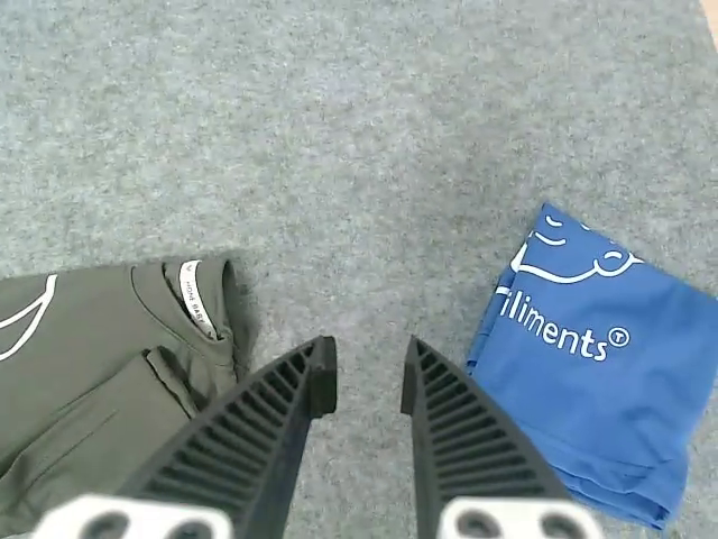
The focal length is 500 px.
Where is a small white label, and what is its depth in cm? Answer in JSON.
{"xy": [187, 272], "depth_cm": 32.6}
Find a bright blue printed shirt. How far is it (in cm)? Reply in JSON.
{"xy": [595, 348], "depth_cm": 33.4}
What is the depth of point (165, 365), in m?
0.317
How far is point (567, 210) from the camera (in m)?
0.372
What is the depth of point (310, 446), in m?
0.318
